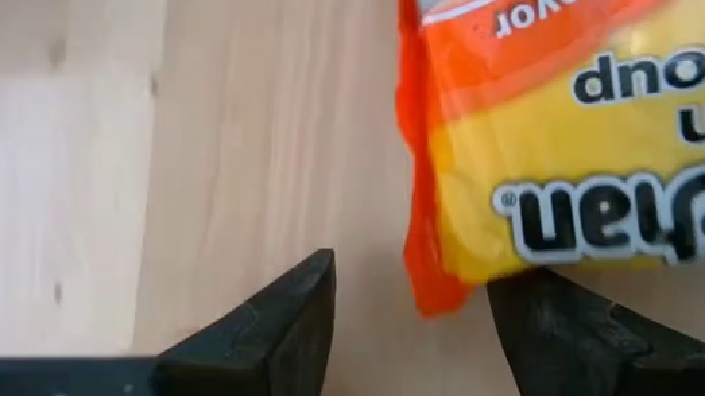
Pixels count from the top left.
[INFO] point [317, 372] depth estimate: 8.7 cm
[INFO] depth reading for point [367, 70]: 12.4 cm
[INFO] farther from lens, point [578, 354] or point [90, 111]: point [90, 111]
[INFO] point [360, 314] z-depth: 12.0 cm
[INFO] depth of point [657, 224]: 6.9 cm
[INFO] depth of point [541, 173]: 7.6 cm
[INFO] point [367, 70] → point [360, 314] length: 6.9 cm
